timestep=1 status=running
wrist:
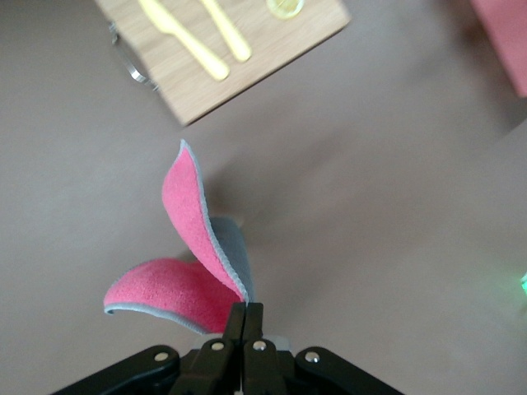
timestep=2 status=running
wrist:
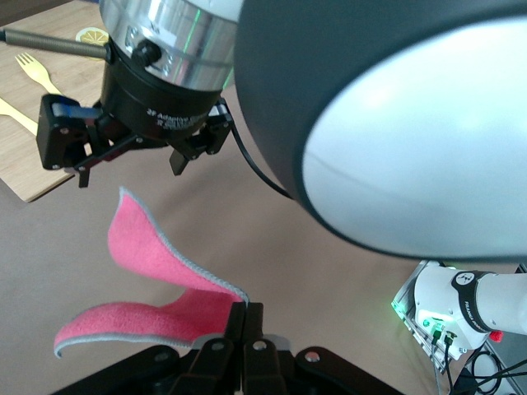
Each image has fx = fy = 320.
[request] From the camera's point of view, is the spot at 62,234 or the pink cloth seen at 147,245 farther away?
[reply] spot at 62,234
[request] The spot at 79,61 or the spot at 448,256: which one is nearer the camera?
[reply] spot at 448,256
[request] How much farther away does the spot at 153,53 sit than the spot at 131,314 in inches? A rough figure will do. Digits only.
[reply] 1
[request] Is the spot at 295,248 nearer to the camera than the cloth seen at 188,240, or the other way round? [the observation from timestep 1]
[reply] cloth seen at 188,240
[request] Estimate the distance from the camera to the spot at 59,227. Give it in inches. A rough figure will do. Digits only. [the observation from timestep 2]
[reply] 20
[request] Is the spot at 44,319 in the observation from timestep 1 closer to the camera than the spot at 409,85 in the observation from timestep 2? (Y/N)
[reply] N
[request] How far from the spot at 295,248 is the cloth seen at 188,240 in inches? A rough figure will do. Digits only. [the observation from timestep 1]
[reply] 14
